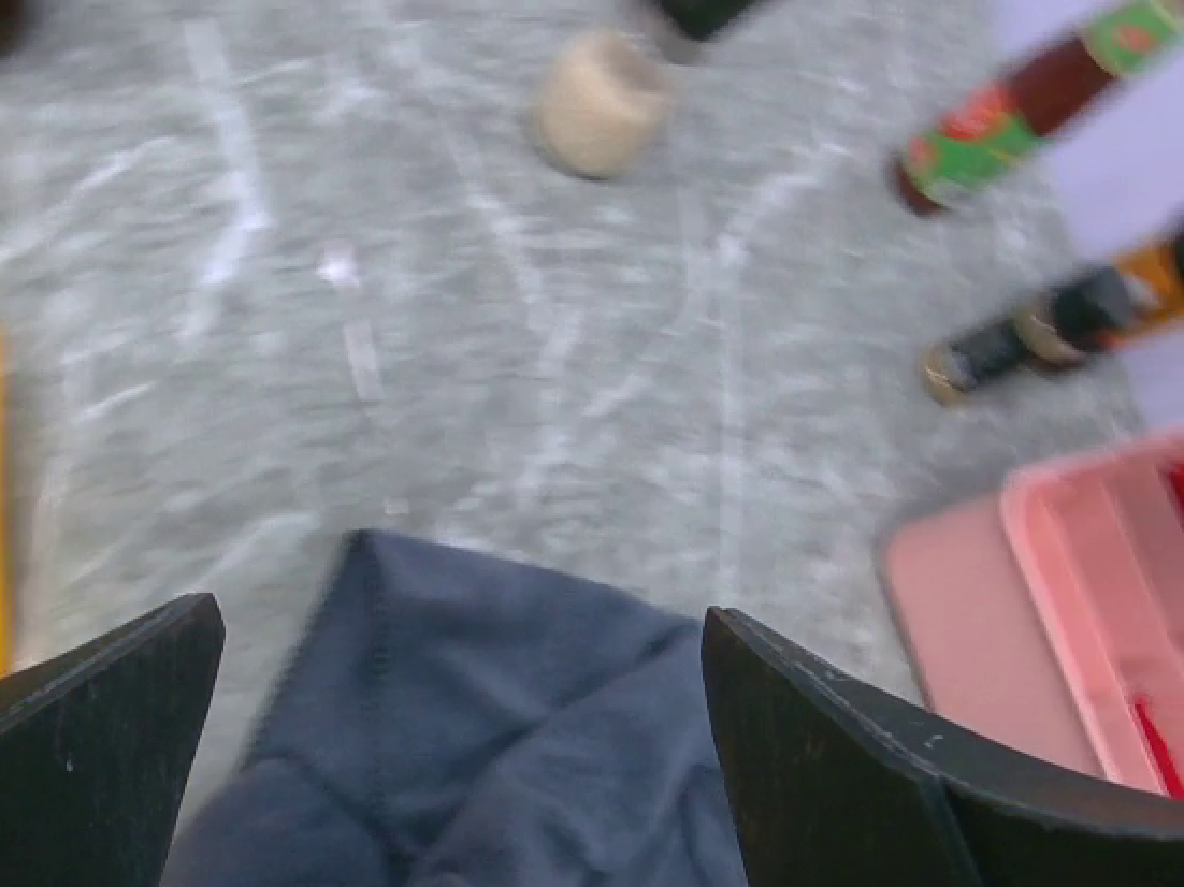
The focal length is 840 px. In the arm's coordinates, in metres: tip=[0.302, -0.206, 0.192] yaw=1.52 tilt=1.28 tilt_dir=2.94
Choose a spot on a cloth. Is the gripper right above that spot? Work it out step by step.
Cloth: at (469, 832)
Spot straight below the gripper: (264, 724)
Offset right in the picture ~ 0.061 m
Offset up in the picture ~ -0.035 m
Picture right, in the arm's axes = (cos(yaw), sin(yaw)) = (cos(1.52), sin(1.52)) = (0.051, 0.999)
Picture up, in the arm's axes = (-sin(yaw), cos(yaw)) = (-0.999, 0.051)
Move = offset right * picture right + offset up * picture up = 0.061 * (0.051, 0.999) + (-0.035) * (-0.999, 0.051) = (0.038, 0.059) m
New position = tip + move = (0.302, -0.206) + (0.038, 0.059) = (0.340, -0.147) m
Length of the move = sqrt(0.038**2 + 0.059**2) = 0.070 m
Lined up (within 0.02 m)? 0.070 >= 0.02, so no
